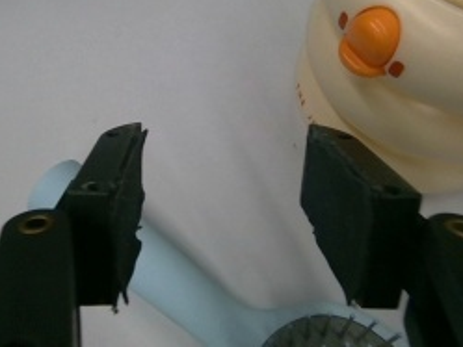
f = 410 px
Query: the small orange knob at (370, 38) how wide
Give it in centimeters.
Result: 1.5 cm
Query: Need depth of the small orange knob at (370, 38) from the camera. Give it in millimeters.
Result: 116 mm
